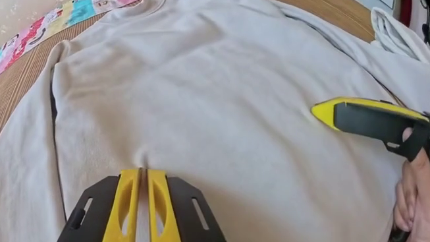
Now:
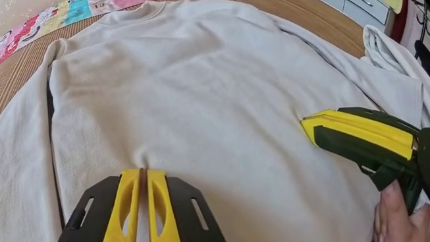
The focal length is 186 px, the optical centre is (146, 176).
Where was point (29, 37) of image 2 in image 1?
[36, 39]
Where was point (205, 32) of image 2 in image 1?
[207, 23]
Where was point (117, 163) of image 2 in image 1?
[117, 163]
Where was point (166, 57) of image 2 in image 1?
[167, 51]
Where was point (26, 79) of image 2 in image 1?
[32, 81]
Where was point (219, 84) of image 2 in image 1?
[221, 76]
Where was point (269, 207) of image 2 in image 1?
[272, 205]
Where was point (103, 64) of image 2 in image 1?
[105, 64]
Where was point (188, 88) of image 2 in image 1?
[189, 82]
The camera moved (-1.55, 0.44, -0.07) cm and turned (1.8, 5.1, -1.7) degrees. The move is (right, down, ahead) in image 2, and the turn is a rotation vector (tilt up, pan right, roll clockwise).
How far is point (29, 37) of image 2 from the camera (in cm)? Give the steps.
Match in image 1: (36, 39)
Lens distortion: too large to triangulate
Depth ≈ 54.7 cm
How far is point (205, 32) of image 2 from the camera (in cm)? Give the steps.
Match in image 1: (207, 23)
Lens distortion: too large to triangulate
Depth ≈ 26.0 cm
